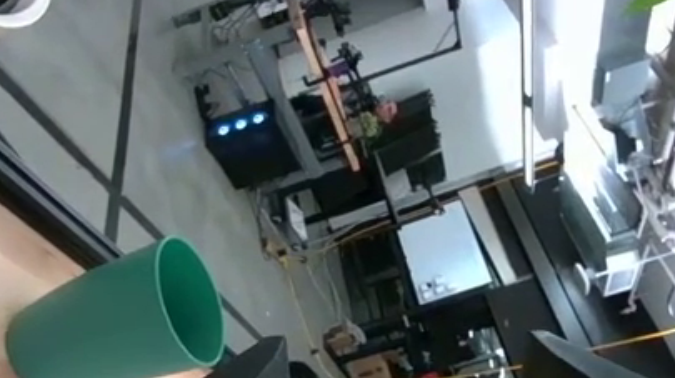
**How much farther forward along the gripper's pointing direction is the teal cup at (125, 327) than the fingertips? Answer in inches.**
About 6.2 inches, forward only.

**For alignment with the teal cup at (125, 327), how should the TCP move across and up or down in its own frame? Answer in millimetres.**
Go 132 millimetres to the left and 73 millimetres down.

